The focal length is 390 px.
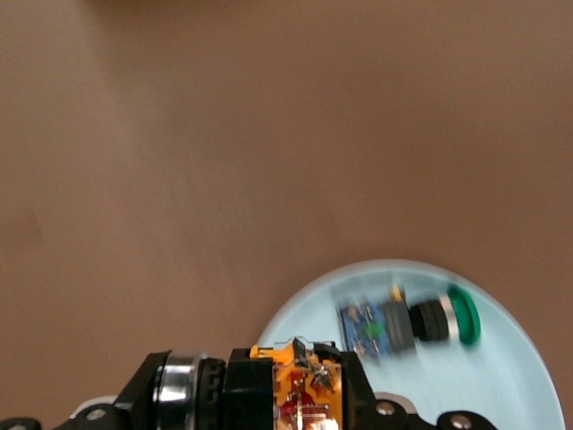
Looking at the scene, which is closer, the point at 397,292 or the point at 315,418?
the point at 315,418

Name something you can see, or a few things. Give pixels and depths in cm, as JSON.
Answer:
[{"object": "switch", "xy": [300, 404], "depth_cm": 12.8}, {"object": "blue plate", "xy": [500, 398], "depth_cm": 23.6}]

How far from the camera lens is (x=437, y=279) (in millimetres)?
242

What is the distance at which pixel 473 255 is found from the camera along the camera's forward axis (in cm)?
26.4

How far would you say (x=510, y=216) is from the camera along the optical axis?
272mm

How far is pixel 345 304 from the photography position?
24.8 cm

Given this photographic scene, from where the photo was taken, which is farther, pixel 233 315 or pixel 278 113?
pixel 278 113

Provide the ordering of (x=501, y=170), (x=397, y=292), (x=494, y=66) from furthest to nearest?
(x=494, y=66) > (x=501, y=170) > (x=397, y=292)

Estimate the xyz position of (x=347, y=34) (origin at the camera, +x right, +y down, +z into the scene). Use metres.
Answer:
(0.049, -0.144, 0.313)

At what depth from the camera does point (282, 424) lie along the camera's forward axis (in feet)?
0.418

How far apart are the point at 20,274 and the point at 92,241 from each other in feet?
0.174

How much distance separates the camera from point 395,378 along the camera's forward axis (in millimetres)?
240

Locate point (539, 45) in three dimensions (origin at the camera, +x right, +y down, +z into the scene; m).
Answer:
(0.199, -0.133, 0.310)

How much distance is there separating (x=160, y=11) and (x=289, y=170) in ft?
0.581

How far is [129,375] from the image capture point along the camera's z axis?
0.796 ft

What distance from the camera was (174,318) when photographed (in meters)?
0.252

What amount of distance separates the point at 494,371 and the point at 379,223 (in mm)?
115

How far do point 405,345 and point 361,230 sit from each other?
82 mm
